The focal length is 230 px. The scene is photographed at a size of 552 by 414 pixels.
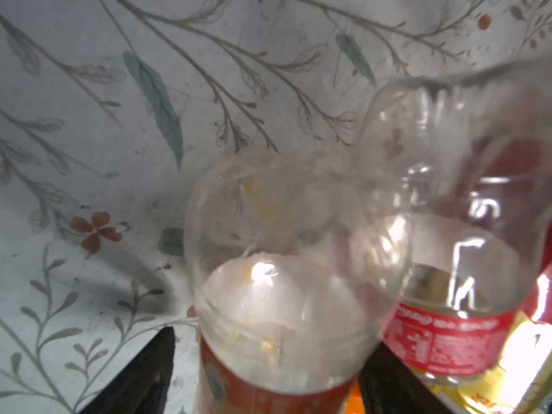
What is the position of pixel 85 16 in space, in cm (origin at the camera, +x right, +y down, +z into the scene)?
(-5.3, -5.0, 6.2)

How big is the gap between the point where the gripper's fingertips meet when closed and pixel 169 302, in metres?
0.04

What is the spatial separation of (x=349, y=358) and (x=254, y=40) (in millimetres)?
97

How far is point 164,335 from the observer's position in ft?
0.28

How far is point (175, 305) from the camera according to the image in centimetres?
10.3

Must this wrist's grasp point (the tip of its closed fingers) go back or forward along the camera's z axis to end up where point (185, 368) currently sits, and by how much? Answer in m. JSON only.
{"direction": "forward", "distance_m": 0.024}

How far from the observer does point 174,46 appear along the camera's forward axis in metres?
0.07

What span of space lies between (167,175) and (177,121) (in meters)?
0.02

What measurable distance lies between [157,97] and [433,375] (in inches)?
5.51

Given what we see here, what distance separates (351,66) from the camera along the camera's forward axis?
0.314ft

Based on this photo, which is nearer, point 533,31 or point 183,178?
point 183,178

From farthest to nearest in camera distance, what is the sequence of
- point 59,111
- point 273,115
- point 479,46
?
point 479,46 → point 273,115 → point 59,111

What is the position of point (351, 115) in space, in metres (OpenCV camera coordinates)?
(0.033, -0.037, 0.104)

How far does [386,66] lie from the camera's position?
10.2cm

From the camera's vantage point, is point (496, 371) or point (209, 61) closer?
point (209, 61)

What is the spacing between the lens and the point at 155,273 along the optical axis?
0.09 metres

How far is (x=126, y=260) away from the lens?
8.8 centimetres

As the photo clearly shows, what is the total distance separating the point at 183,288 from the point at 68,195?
0.05 metres

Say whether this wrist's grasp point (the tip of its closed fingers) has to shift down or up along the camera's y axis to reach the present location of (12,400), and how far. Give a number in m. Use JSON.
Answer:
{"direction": "down", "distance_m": 0.023}

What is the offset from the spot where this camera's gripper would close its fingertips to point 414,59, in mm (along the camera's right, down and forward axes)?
(67, -112, 12)

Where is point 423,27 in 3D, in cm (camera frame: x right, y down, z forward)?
(6.2, -7.1, 10.2)

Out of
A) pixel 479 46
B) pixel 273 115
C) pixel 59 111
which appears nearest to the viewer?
pixel 59 111

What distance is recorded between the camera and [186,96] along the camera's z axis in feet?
0.25

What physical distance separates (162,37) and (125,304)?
0.310 feet

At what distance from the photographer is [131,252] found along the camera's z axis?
3.44 inches

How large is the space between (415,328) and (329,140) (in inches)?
2.98

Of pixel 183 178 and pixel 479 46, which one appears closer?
pixel 183 178
